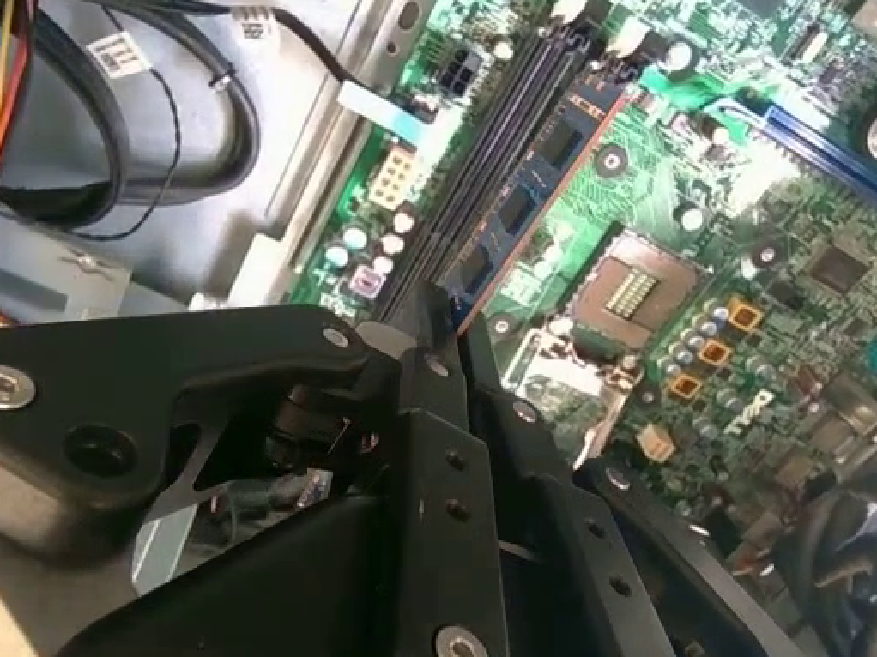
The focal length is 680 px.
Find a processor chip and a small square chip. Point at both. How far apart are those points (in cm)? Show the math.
Processor chip: pixel (635, 289), depth ≈ 26.7 cm
Small square chip: pixel (834, 266), depth ≈ 26.4 cm
Gap across the image ≈ 7.8 cm
Depth gap = 26.7 - 26.4 = 0.3 cm
Distance = √(gap across the image² + depth gap²) = √(7.8² + 0.3²) = 7.8 cm
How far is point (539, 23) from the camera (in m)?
0.219
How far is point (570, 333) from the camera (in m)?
0.276
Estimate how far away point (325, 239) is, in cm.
25.4
